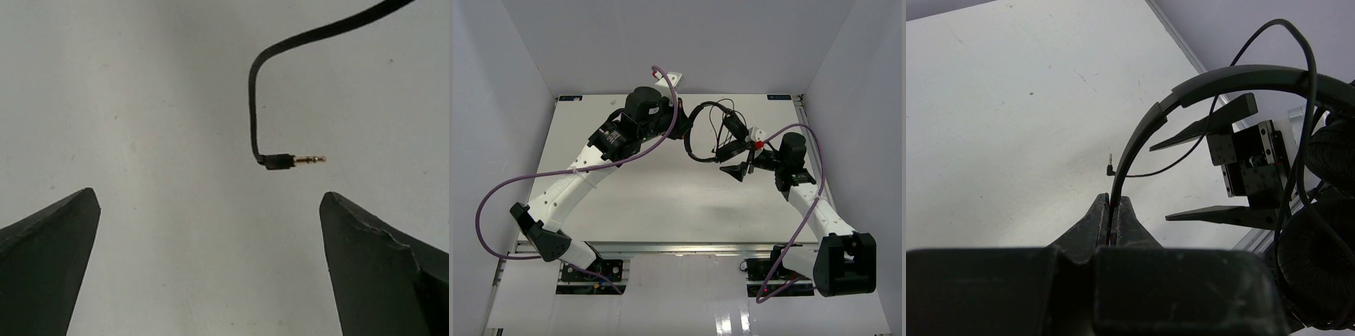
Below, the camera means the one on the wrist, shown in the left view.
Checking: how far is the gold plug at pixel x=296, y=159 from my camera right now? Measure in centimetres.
Estimated at 42.0 centimetres.
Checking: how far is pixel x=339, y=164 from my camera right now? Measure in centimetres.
Estimated at 42.7 centimetres.
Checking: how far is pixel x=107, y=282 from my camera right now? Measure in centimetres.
Estimated at 33.4 centimetres.
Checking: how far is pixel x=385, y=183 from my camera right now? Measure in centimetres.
Estimated at 42.4 centimetres.
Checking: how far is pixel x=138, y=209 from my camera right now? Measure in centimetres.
Estimated at 36.9 centimetres.
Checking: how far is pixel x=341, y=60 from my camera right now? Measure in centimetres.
Estimated at 50.4 centimetres.
